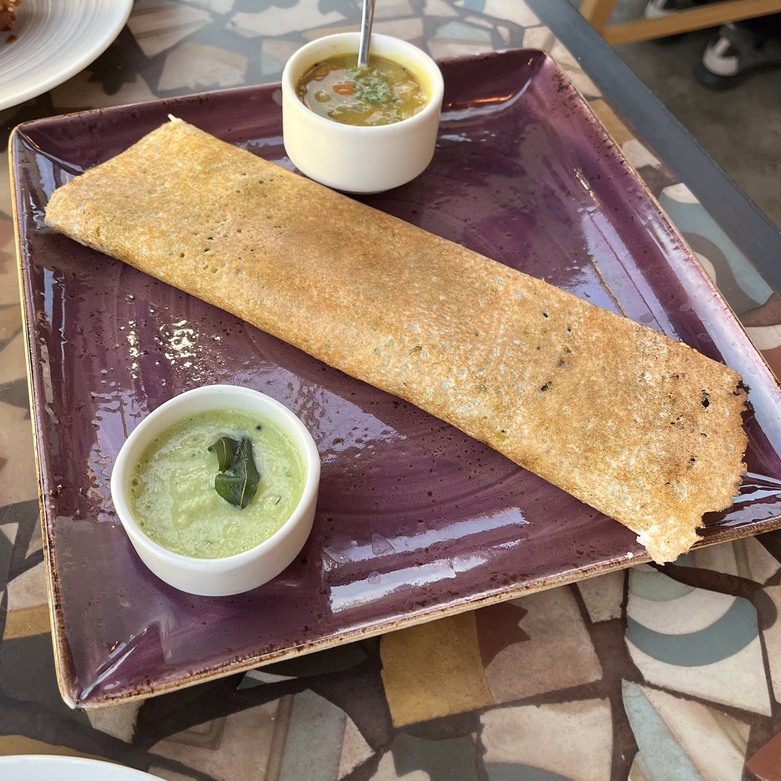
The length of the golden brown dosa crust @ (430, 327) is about 29.3 centimetres.
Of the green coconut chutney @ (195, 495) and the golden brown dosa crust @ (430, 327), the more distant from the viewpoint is the golden brown dosa crust.
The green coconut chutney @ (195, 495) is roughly 6.2 centimetres across.
